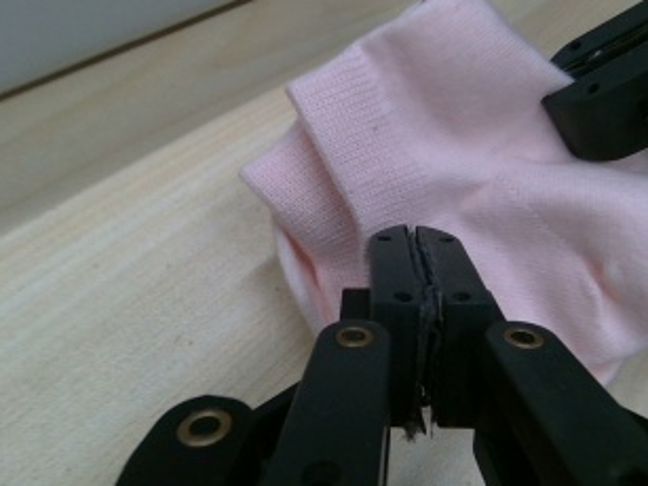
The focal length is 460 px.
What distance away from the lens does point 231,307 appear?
0.125m

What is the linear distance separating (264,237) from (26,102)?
87mm

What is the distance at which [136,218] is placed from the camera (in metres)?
0.135

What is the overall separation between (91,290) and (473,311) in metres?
0.099

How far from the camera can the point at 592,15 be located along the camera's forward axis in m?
0.212

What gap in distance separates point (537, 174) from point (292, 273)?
6.3 cm

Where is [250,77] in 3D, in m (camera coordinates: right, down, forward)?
(-0.026, -0.059, 0.166)

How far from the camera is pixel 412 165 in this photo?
0.099 metres

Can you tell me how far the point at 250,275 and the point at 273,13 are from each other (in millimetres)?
114

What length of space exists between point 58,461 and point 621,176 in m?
0.140

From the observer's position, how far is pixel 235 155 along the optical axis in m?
0.149

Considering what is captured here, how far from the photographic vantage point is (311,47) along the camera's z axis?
0.581 ft

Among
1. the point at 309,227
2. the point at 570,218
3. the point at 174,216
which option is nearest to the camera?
the point at 570,218

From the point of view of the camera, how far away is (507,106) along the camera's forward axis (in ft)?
0.331

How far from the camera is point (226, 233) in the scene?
0.443 ft

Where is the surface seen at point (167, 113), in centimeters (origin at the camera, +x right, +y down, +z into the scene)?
(-5.0, -4.2, 15.4)

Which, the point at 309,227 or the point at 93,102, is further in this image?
the point at 93,102

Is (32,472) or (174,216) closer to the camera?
(32,472)

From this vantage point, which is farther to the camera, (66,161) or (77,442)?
(66,161)

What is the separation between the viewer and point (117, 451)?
106 millimetres

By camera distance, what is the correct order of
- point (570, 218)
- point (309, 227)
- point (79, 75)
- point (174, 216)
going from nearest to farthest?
1. point (570, 218)
2. point (309, 227)
3. point (174, 216)
4. point (79, 75)

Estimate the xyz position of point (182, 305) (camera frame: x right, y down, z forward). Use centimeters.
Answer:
(-3.6, 1.6, 12.4)

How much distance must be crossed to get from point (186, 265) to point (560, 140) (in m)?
0.100
